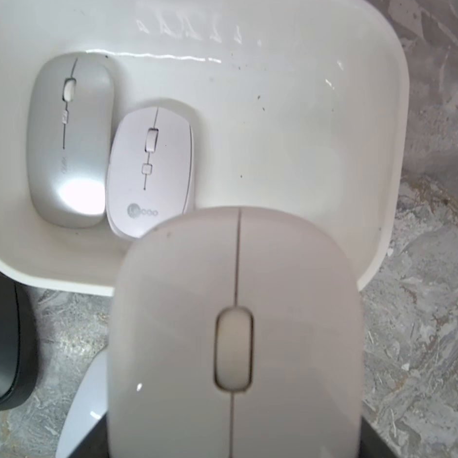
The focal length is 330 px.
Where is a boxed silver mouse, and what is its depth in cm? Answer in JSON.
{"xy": [71, 139], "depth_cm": 22.4}
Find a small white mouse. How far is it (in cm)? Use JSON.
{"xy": [149, 169], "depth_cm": 21.8}
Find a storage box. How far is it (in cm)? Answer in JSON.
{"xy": [368, 97], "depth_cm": 20.7}
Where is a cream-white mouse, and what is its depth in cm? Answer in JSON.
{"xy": [236, 361], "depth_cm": 6.7}
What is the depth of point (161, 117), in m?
0.23
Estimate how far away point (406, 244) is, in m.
0.25
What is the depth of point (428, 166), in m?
0.25
